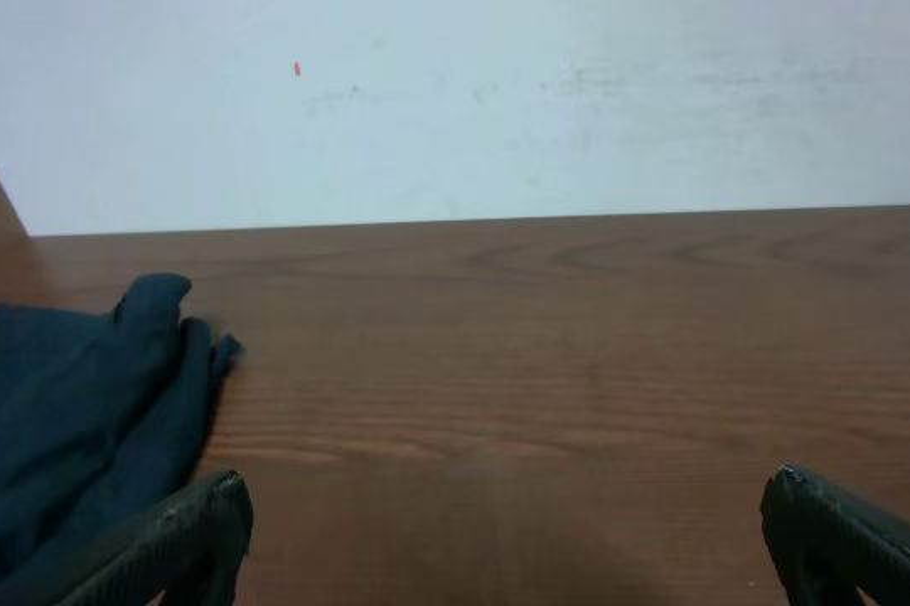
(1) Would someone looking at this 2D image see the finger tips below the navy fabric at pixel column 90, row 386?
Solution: Yes.
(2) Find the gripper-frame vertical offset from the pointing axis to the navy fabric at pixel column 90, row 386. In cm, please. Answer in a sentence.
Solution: The TCP, moving up or down in the gripper frame to center on the navy fabric at pixel column 90, row 386, needs to go 10.8 cm down.
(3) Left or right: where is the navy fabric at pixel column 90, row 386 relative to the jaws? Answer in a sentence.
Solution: For alignment with the navy fabric at pixel column 90, row 386, the direction of travel is left.
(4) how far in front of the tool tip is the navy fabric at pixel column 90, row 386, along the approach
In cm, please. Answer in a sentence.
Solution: For the fingertips to be even with the navy fabric at pixel column 90, row 386, the arm must advance 18.8 cm.
